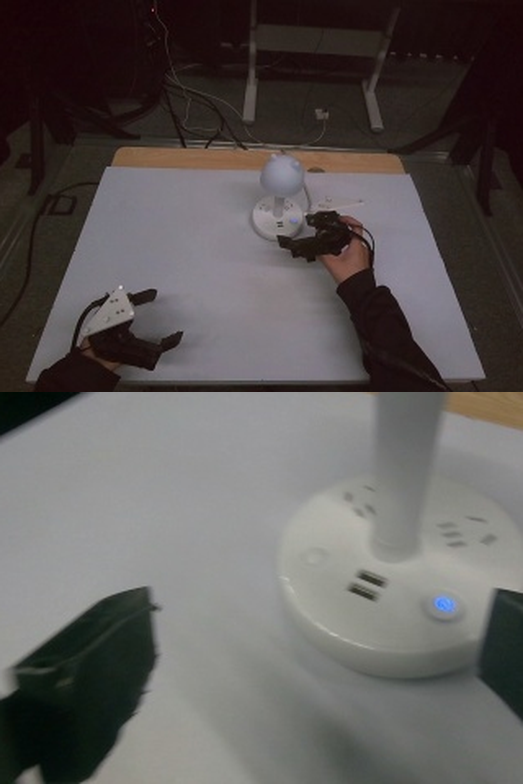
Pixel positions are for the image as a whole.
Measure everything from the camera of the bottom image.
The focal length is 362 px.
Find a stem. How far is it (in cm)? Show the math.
Location: (410, 461)
Endpoints: (374, 465), (430, 472)
Span in the image = √((430 - 374)² + (472 - 465)²) = 56 px
True span ≈ 2.1 cm
Depth = focal length × true span / span in the image = 362 × 2.1 / 56 = 13.6 cm
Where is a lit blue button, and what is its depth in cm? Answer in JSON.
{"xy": [442, 605], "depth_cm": 15.1}
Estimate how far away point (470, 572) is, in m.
0.16
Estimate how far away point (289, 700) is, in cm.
16.9
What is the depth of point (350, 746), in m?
0.15
